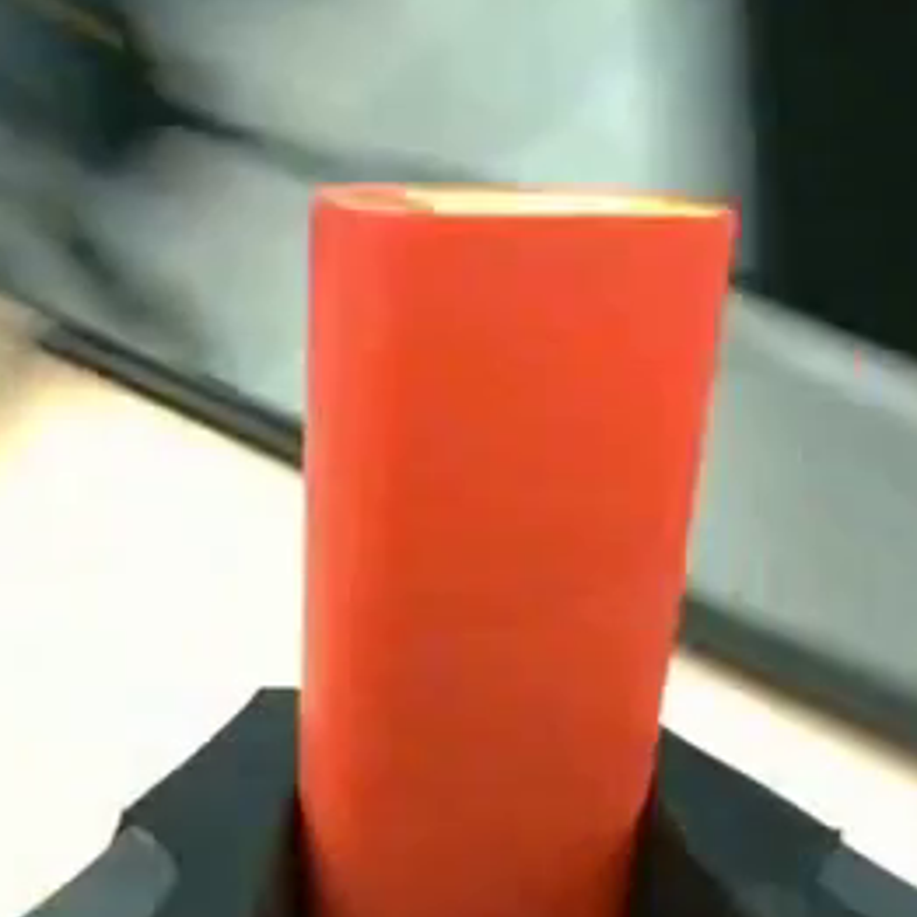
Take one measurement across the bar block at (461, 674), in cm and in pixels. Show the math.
Physical size: about 2.5 cm
Endpoints: (304, 671), (668, 678)
Size in pixels = sqrt((668 - 304)^2 + (678 - 671)^2) = 364 px
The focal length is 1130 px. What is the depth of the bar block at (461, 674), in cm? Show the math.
Depth = focal length * physical size / size in pixels = 1130 * 2.5 / 364 = 7.8 cm
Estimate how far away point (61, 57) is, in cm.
239.7
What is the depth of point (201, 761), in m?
0.09
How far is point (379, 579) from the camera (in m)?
0.07
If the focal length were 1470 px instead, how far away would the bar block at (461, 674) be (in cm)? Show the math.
Depth = focal length * physical size / size in pixels = 1470 * 2.5 / 364 = 10.1 cm
